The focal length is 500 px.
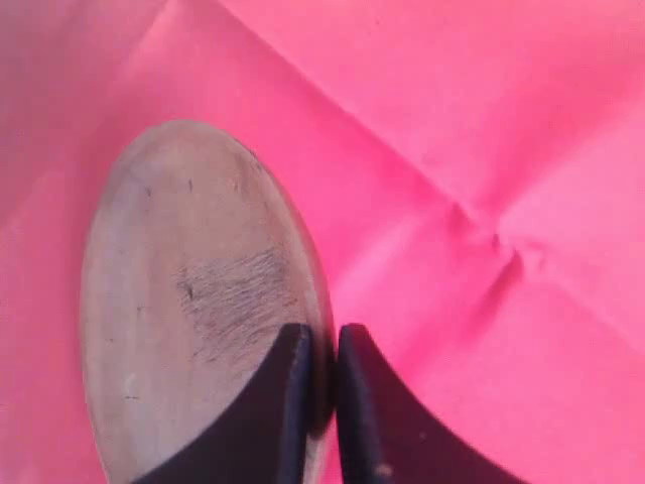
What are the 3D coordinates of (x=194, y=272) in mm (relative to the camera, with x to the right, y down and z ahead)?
(-41, 16, 162)

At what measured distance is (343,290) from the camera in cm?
19.1

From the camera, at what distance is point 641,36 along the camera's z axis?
0.164m

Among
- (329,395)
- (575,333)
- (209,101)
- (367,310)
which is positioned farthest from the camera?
(209,101)

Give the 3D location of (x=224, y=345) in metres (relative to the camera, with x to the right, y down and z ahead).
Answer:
(-0.029, 0.037, 0.151)

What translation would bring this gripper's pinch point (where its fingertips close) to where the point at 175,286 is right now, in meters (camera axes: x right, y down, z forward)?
(-0.048, -0.010, 0.048)

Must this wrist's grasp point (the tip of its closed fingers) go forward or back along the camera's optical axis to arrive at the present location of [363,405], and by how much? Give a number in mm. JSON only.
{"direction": "back", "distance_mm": 40}

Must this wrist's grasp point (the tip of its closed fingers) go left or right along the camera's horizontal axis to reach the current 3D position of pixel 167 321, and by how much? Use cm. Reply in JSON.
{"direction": "left", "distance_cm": 5.2}

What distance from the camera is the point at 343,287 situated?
0.627 feet

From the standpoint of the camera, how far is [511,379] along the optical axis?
0.561 ft

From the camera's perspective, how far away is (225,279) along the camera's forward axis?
0.497 ft

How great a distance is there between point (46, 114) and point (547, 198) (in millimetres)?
225

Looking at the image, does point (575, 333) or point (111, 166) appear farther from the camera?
point (111, 166)

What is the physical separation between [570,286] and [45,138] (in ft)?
0.774

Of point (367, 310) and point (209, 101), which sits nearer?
point (367, 310)

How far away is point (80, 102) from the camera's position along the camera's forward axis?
0.773ft

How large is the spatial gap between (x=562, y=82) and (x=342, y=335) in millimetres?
123

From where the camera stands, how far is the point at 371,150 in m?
0.191

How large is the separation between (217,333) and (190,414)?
28mm

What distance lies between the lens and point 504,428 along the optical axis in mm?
171

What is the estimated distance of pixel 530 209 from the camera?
0.564 feet

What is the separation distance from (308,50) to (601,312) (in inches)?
5.61

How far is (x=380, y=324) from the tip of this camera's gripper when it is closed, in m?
0.070

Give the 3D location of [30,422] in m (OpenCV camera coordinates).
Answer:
(-0.134, 0.093, 0.232)

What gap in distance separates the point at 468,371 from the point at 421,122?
3.59 inches

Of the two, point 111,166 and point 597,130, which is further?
point 111,166

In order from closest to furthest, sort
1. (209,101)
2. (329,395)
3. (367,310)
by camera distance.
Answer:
(329,395)
(367,310)
(209,101)
